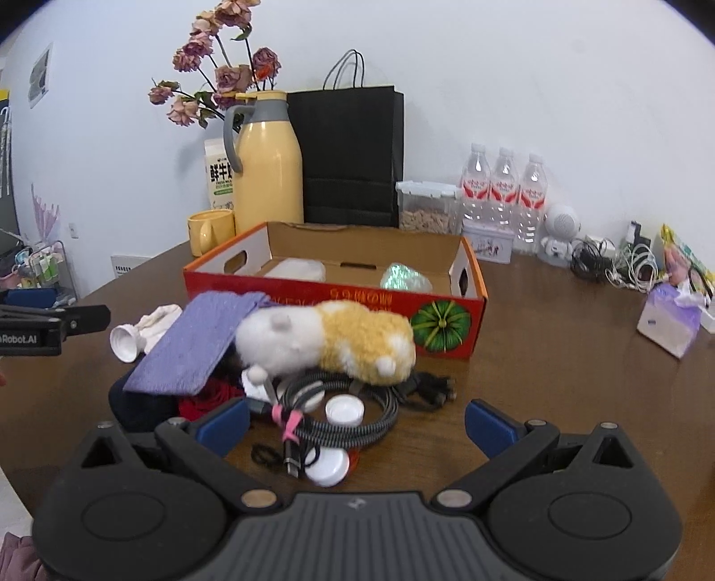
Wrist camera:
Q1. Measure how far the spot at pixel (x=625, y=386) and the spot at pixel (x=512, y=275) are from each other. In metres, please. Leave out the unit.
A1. 0.308

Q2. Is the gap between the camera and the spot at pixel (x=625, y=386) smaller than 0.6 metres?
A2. Yes

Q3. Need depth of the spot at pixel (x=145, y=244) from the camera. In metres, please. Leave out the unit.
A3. 1.052

